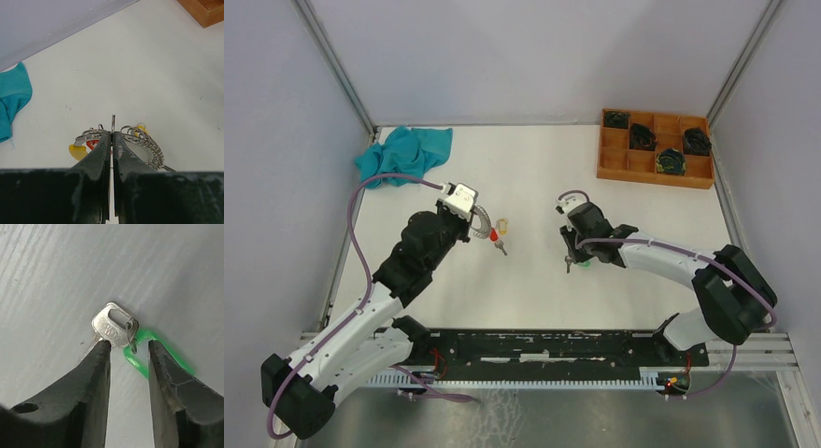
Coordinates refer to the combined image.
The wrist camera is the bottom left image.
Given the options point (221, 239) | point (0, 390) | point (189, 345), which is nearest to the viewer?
point (221, 239)

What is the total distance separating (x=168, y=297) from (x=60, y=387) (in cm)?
9.7

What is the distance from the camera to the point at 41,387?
19.8 centimetres

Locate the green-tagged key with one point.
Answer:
[115, 325]

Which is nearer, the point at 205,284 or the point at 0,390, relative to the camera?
the point at 205,284

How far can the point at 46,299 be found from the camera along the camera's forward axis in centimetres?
18.0

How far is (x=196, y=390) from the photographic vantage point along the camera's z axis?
8.9cm

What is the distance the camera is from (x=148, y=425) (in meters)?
0.200

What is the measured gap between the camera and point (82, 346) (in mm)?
187

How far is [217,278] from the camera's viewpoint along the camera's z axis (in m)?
0.166

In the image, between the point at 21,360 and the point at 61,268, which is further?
the point at 21,360

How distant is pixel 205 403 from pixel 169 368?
31 mm

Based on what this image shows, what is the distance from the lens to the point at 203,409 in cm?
7.4

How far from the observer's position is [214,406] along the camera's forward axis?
7.7 cm

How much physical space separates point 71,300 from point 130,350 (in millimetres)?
43

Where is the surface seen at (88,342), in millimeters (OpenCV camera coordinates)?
(-13, 3, 185)

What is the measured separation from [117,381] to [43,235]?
0.299ft

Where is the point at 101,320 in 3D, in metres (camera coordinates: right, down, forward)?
(-0.006, -0.009, 0.180)
